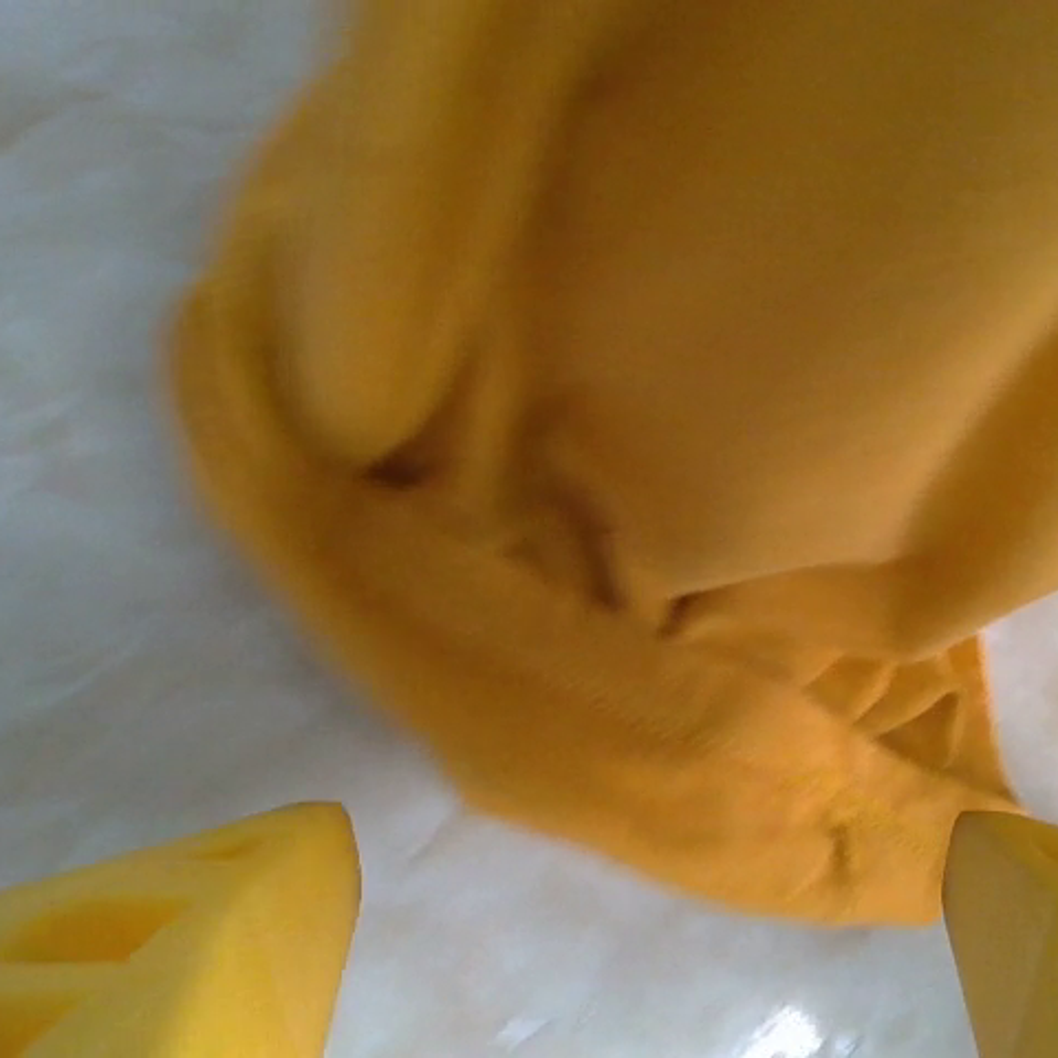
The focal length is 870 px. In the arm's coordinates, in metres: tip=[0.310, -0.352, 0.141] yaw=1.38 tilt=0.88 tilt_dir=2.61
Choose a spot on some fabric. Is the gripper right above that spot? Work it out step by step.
Fabric: at (646, 583)
Going straight down, the gripper lands at: (455, 856)
Gap right in the picture ≈ 0.029 m
Gap up in the picture ≈ 0.056 m
Picture right, in the arm's axes = (cos(yaw), sin(yaw)) = (cos(1.38), sin(1.38)) = (0.190, 0.982)
Picture up, in the arm's axes = (-sin(yaw), cos(yaw)) = (-0.982, 0.190)
Move = gap right × picture right + gap up × picture up = 0.029 × (0.190, 0.982) + 0.056 × (-0.982, 0.190) = (-0.049, 0.039) m
Goal = tip + move = (0.310, -0.352) + (-0.049, 0.039) = (0.261, -0.313) m
Length of the move = √((-0.049)² + 0.039²) = 0.063 m
Lined up (within 0.02 m)? 0.063 ≥ 0.02, so no
